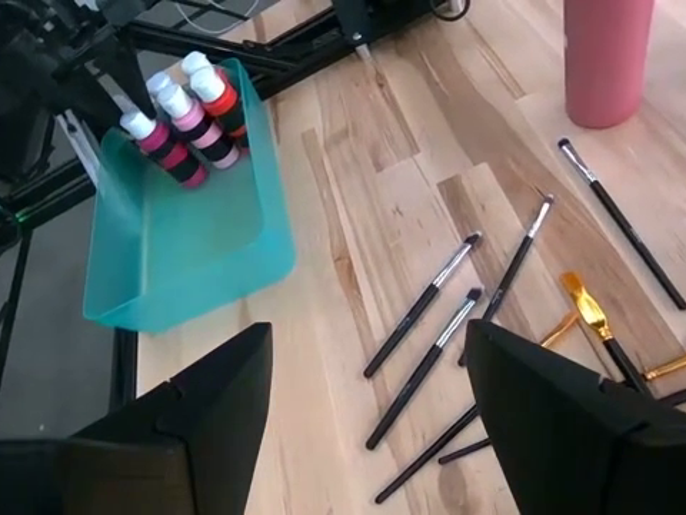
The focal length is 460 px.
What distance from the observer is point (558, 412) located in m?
0.07

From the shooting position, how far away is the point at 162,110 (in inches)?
18.17

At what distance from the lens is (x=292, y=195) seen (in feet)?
1.49

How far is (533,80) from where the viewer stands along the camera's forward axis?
0.40 metres

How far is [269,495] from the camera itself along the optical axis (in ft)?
1.07

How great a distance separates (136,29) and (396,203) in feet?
1.04

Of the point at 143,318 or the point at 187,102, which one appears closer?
the point at 143,318

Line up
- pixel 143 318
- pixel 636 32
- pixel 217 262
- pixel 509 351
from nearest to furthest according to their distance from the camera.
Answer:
pixel 509 351, pixel 636 32, pixel 217 262, pixel 143 318

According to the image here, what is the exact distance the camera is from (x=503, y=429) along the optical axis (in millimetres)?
88

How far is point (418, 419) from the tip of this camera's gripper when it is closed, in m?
0.22

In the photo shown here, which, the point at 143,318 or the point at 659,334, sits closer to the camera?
the point at 659,334

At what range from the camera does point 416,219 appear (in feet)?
1.26

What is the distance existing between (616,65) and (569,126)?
0.215ft

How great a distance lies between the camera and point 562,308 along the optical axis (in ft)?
1.00

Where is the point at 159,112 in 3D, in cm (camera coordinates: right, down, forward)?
(-18.6, -14.6, 46.1)

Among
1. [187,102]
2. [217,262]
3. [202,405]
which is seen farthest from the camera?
[187,102]

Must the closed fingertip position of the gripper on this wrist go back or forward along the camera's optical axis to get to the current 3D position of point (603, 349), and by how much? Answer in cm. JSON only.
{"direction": "forward", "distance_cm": 17.5}

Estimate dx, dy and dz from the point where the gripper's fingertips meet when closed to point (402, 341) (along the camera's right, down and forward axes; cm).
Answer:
(3.5, 4.2, 23.0)

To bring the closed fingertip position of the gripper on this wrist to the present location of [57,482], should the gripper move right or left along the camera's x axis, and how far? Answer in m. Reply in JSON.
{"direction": "left", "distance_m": 0.031}

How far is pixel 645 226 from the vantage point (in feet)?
1.01

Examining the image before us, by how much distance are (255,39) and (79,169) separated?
29.8 cm

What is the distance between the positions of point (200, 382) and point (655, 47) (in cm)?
44.2

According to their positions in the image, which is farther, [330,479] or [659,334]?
[330,479]

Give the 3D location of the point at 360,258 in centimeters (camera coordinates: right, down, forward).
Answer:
(1.5, 0.1, 38.8)

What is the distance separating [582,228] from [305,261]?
220 mm

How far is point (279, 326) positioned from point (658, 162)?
30.8 cm

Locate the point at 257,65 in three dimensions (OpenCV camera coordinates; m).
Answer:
(-0.095, -0.215, 0.513)
